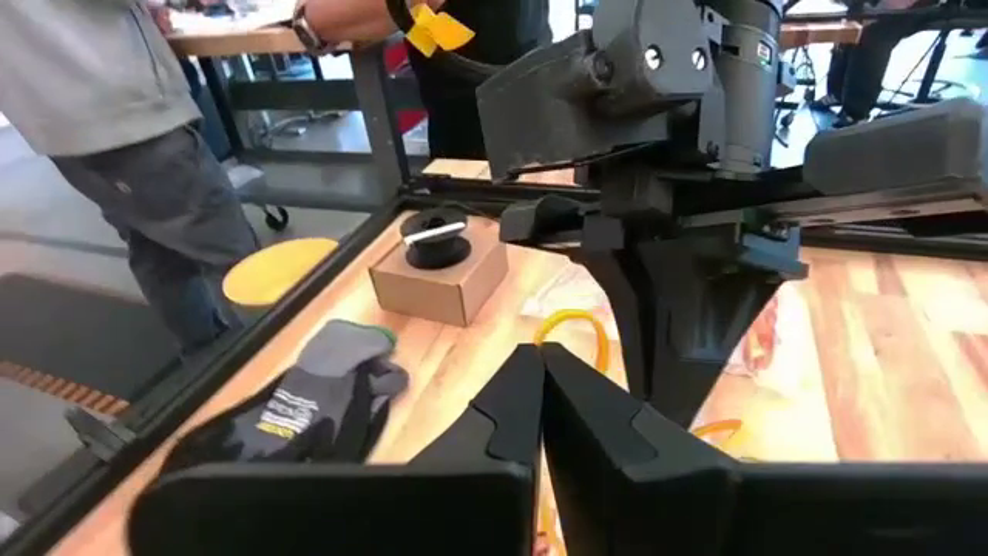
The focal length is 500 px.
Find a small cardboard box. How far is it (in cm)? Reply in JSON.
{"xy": [443, 294], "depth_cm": 47.8}
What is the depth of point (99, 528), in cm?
34.8
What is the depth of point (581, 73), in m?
0.128
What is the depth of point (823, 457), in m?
0.340
